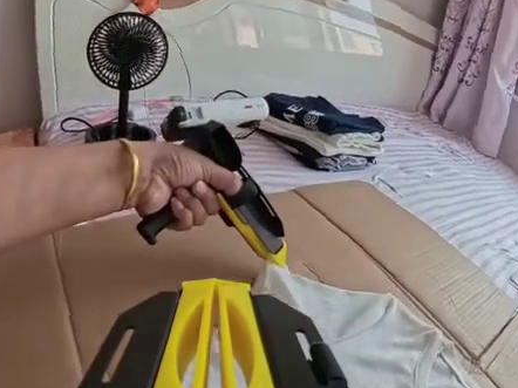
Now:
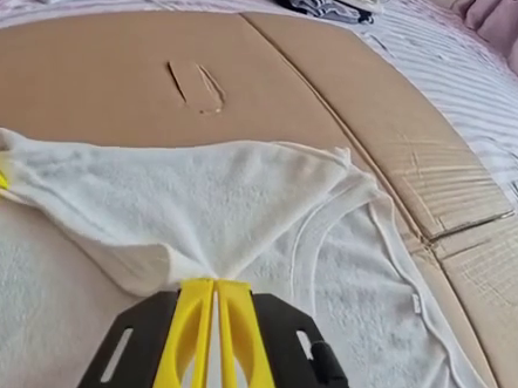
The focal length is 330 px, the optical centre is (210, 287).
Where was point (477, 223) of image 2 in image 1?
[499, 332]
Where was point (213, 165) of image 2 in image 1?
[356, 352]
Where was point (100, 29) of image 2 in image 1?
[207, 225]
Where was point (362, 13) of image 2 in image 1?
[368, 159]
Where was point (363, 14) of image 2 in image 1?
[369, 159]
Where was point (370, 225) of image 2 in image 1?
[446, 365]
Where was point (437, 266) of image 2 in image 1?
[484, 376]
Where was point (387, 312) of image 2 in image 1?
out of view
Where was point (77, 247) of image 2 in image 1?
out of view
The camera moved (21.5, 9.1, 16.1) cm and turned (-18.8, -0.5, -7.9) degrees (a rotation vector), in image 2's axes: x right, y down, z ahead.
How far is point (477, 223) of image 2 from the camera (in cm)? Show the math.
Same point in image 1: (499, 332)
Lens distortion: too large to triangulate
Depth ≈ 38.4 cm
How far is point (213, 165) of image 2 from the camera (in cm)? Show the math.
Same point in image 1: (356, 352)
Lens distortion: too large to triangulate
Depth ≈ 31.3 cm
